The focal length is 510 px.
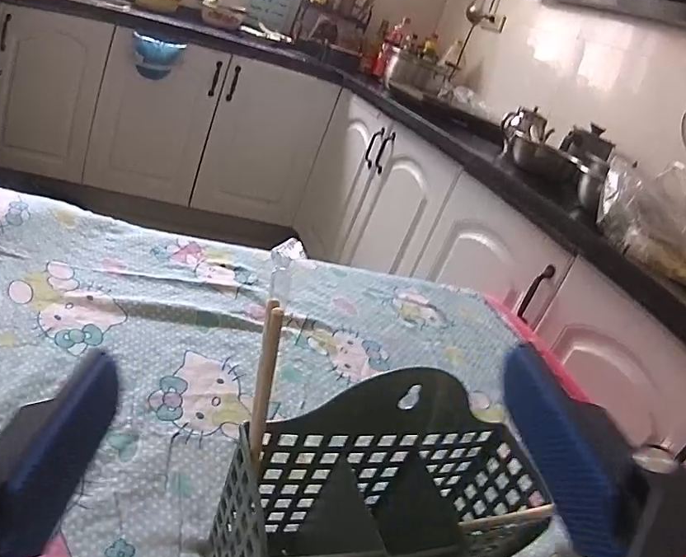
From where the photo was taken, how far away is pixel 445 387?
0.270 m

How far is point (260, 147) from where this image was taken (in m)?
1.745

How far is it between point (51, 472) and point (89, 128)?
1731 millimetres

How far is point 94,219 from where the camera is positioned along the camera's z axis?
54.9 cm

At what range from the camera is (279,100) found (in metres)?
1.671

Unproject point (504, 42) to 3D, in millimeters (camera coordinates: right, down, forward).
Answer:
(652, -908, 1776)

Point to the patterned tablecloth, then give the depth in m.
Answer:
(105, 307), 0.440 m

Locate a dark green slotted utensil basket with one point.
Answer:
(371, 514)

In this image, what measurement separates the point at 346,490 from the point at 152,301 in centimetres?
30.0

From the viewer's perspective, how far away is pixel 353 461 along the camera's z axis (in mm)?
281

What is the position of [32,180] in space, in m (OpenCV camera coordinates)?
(-1.093, -0.324, 1.531)

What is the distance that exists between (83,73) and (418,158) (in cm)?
110.6

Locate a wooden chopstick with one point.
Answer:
(262, 381)

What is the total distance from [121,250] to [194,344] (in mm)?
168

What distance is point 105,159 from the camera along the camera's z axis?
1.592m

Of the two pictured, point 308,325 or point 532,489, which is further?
point 308,325

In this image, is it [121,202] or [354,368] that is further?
[121,202]

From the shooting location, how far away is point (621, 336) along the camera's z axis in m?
0.666

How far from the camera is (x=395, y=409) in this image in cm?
26.4

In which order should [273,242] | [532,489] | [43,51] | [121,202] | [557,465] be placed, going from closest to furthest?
[557,465] → [532,489] → [43,51] → [121,202] → [273,242]
